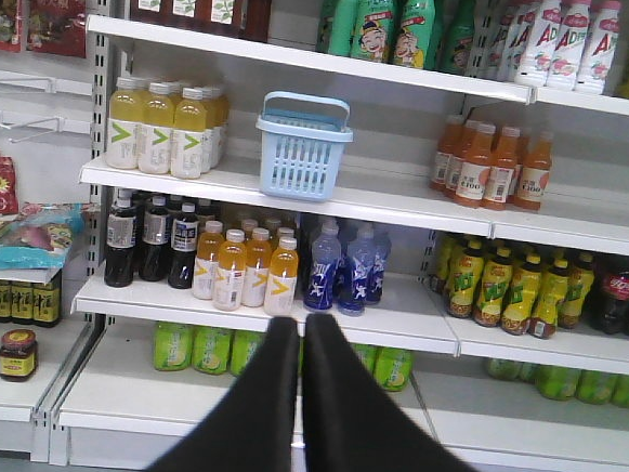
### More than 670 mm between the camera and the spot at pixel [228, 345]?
yes

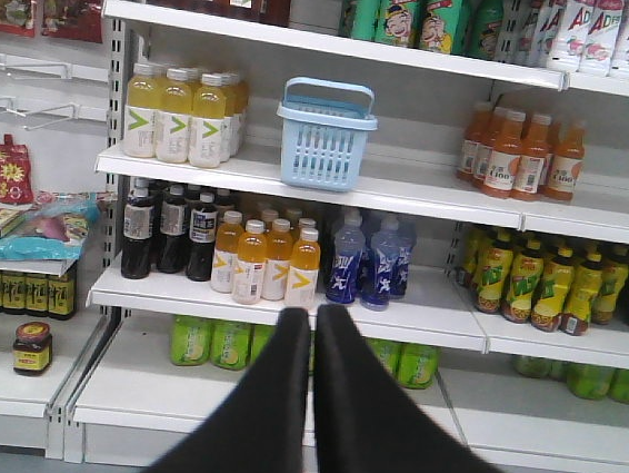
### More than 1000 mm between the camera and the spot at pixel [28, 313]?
yes

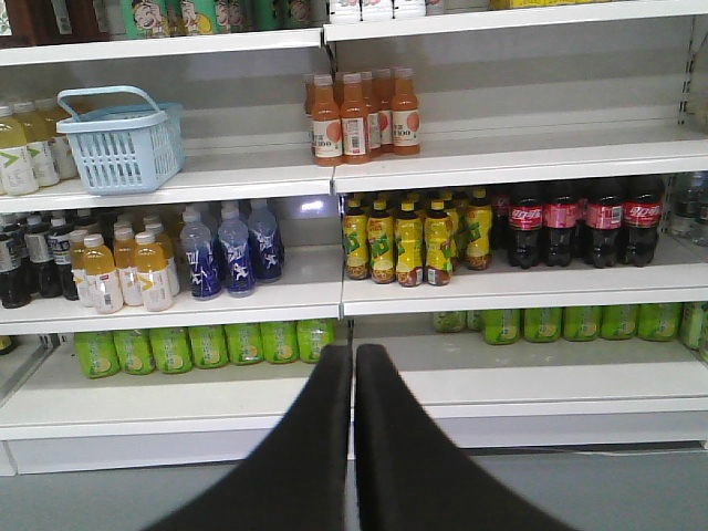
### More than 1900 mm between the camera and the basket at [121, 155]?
no

